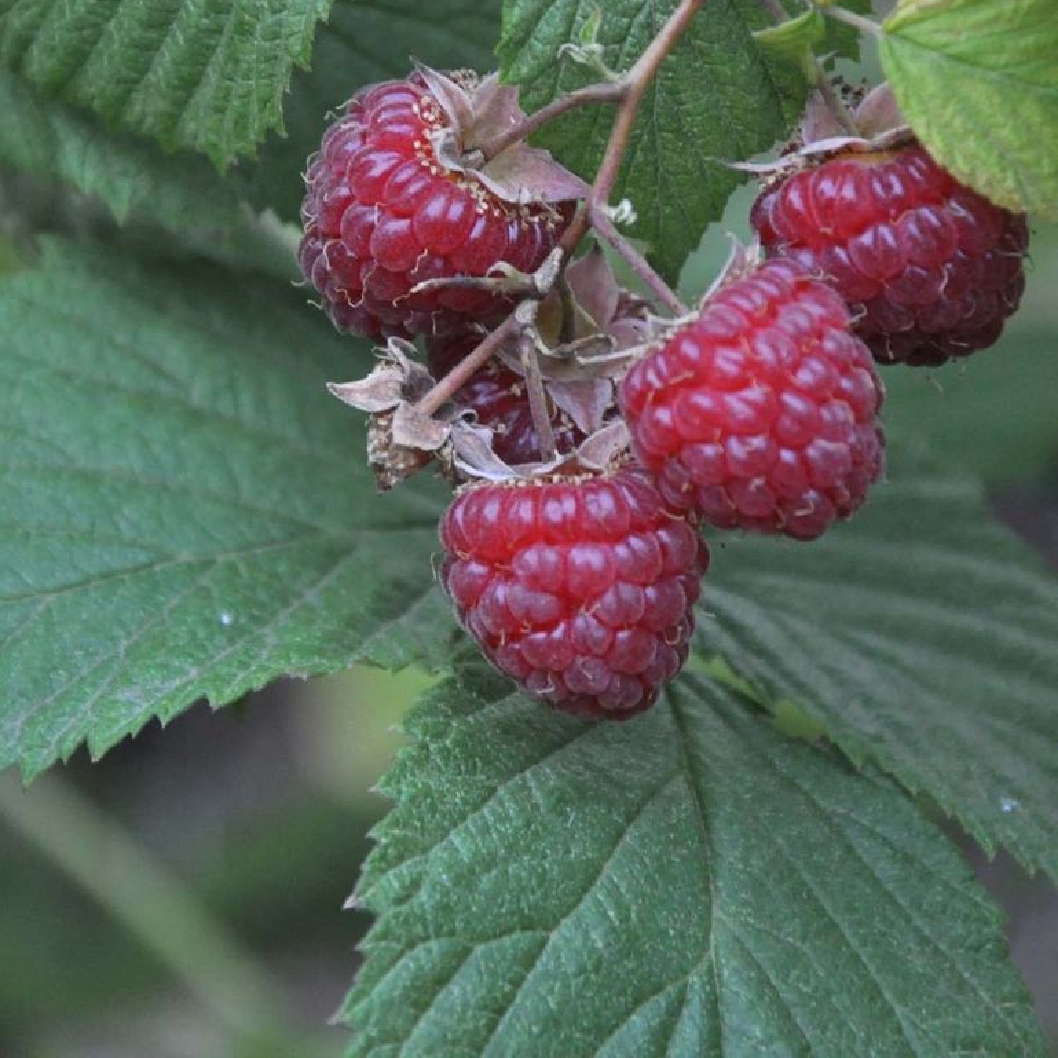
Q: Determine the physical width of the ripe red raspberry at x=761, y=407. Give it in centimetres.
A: About 1.8 centimetres.
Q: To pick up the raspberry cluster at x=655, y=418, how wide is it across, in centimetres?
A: About 4.4 centimetres.
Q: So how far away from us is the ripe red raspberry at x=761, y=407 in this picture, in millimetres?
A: About 176 millimetres.
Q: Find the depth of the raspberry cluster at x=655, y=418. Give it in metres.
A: About 0.178 metres.
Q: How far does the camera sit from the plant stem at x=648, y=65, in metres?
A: About 0.188 metres.
